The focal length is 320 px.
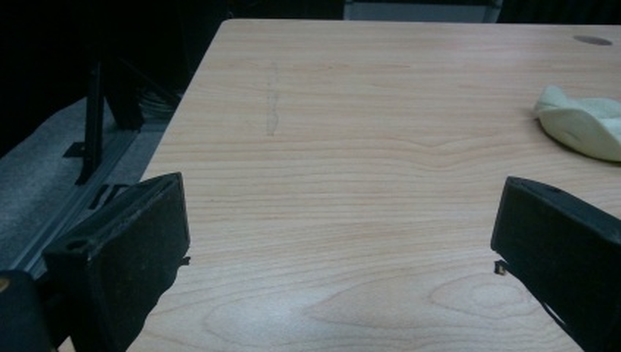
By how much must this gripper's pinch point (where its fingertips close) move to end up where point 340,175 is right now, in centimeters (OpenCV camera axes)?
(1.0, -0.7, 9.7)

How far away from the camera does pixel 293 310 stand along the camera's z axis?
0.453ft

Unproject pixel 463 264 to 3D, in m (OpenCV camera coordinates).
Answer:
(0.077, 0.045, 0.158)

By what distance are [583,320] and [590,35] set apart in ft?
2.025

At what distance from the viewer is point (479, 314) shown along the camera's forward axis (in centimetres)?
13.8

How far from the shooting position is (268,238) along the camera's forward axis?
0.549 ft

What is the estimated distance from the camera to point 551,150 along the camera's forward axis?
23.9 cm

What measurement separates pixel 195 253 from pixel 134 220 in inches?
3.91

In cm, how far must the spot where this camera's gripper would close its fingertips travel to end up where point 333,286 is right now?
5.7

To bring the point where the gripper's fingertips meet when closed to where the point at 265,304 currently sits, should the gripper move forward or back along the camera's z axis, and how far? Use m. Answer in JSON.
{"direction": "forward", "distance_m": 0.027}

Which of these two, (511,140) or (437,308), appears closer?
(437,308)

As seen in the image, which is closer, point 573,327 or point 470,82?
point 573,327

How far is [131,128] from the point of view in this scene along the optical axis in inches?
47.06

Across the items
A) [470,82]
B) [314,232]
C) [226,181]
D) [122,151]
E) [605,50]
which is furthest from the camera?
[122,151]

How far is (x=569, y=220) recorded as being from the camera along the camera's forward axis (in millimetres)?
68

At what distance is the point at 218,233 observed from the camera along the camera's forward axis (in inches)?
6.65

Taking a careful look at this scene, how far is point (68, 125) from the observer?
3.970 feet

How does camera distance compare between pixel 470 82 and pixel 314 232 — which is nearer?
pixel 314 232

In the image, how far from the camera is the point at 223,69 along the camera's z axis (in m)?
0.336

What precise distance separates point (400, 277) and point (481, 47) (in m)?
0.404

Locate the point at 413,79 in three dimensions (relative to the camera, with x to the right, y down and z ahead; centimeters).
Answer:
(11.0, -10.1, 33.3)

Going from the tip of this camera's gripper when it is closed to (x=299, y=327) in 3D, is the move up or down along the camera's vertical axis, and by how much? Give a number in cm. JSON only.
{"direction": "down", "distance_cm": 5.7}

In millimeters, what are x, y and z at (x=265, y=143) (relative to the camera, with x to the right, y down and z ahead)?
(-32, -24, 235)

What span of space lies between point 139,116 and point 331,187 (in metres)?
1.228

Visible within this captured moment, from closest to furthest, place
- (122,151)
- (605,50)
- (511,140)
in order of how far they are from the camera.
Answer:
1. (511,140)
2. (605,50)
3. (122,151)

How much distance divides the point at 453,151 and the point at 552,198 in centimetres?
16.8

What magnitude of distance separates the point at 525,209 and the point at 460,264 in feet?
0.288
